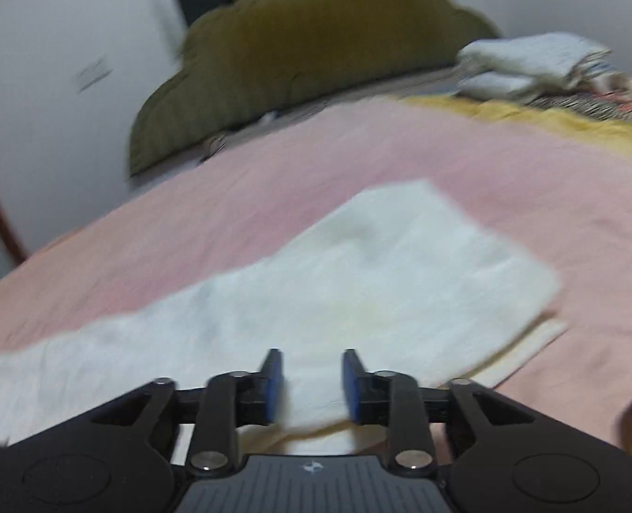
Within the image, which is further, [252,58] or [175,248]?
[252,58]

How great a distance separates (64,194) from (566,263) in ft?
5.93

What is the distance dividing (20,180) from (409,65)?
1.97 metres

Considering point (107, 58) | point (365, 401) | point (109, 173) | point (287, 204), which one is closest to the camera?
point (365, 401)

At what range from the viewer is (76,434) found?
0.168 feet

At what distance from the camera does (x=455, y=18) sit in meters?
1.38

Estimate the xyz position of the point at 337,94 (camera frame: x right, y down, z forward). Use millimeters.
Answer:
(99, -737, 1458)

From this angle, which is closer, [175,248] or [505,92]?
[175,248]

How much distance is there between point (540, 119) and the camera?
1.543 feet

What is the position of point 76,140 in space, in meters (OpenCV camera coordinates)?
(-1.085, -0.545, 1.250)

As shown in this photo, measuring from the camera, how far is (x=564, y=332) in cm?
15.0

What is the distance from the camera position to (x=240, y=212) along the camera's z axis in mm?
439

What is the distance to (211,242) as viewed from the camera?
39.2cm

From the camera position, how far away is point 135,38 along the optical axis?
3.785 feet

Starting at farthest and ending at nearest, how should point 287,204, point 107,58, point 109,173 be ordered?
1. point 109,173
2. point 107,58
3. point 287,204

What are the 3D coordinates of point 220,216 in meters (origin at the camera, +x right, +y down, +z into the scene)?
(-0.127, -0.054, 0.450)

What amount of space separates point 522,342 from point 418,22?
1738 millimetres

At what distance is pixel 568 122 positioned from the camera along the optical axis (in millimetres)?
447

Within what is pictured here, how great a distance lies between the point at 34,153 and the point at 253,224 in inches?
61.22

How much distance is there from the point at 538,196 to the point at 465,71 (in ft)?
2.16

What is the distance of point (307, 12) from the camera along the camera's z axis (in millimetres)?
1256

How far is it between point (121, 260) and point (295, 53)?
1.28 meters
